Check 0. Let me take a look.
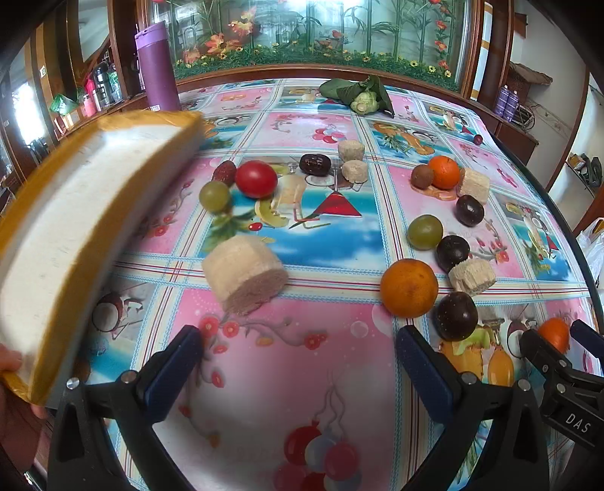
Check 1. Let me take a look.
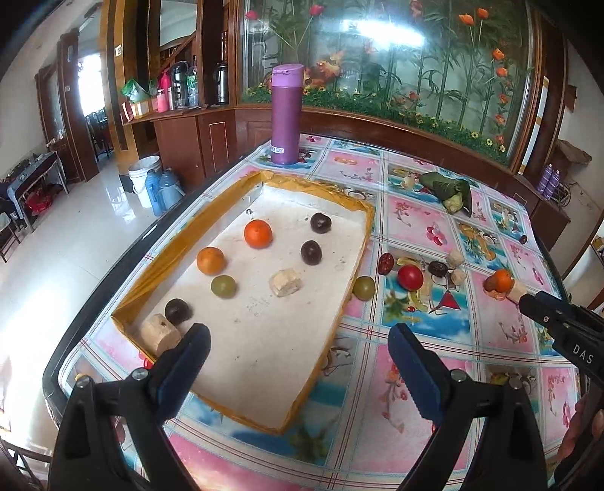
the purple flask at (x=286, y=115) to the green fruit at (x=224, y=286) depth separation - 171 mm.
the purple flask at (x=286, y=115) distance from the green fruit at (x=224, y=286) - 361 mm.
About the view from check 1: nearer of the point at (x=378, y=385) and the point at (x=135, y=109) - The point at (x=378, y=385).
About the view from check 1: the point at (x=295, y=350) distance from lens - 201 mm.
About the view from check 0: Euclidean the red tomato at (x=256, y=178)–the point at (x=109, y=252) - 112 mm.
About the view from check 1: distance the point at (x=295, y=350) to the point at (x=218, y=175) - 358 mm.
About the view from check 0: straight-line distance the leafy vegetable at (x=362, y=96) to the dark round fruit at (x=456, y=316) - 332 mm.
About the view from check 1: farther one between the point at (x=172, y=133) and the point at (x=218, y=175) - The point at (x=172, y=133).
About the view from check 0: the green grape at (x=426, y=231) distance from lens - 133 mm.
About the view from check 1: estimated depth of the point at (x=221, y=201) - 283 mm.
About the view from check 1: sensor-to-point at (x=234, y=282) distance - 233 mm.
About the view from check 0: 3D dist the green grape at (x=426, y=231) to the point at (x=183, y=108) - 515 mm.
